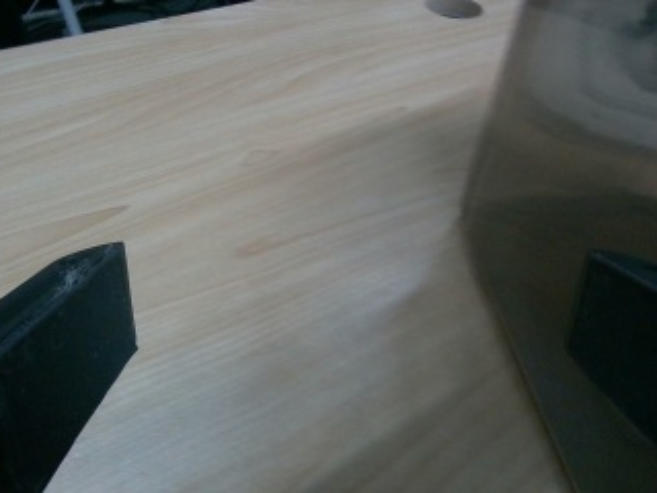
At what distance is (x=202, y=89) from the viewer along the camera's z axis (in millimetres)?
285

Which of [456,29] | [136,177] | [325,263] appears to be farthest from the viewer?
[456,29]

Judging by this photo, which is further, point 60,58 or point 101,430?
point 60,58

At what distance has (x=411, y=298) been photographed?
0.189m

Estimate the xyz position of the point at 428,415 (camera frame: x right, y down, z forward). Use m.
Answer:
(0.035, 0.060, 0.158)

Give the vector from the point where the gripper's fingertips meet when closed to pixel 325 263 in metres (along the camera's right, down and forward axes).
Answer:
(-0.006, 0.000, 0.085)

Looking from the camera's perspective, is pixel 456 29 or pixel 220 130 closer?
pixel 220 130

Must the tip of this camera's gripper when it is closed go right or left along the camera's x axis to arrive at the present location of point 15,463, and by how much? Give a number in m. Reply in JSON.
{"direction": "left", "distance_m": 0.046}

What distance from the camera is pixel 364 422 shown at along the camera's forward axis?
0.507 ft

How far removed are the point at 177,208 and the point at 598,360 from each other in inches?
7.22

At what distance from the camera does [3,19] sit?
1225 millimetres

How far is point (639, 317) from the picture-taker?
0.258ft

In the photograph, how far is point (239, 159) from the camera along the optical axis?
242mm

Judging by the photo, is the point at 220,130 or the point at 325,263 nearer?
the point at 325,263

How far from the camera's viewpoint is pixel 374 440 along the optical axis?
0.495ft

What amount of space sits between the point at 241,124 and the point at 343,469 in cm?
19.5

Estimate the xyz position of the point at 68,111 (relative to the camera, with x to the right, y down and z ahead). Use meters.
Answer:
(-0.157, -0.081, 0.261)

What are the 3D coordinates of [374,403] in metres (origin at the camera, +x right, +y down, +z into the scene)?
(0.016, 0.056, 0.159)

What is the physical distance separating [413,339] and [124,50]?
0.941 feet

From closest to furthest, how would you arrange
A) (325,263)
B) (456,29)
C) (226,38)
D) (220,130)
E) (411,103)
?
(325,263), (220,130), (411,103), (226,38), (456,29)

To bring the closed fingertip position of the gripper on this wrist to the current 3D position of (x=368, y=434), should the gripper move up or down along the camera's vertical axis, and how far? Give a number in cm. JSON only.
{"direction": "down", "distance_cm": 5.6}

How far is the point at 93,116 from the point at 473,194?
0.223 meters

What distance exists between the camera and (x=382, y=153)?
0.830 feet

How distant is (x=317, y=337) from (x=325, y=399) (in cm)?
2.5

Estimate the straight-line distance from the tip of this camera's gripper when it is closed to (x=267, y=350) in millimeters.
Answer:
70

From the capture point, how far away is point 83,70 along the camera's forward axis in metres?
0.292
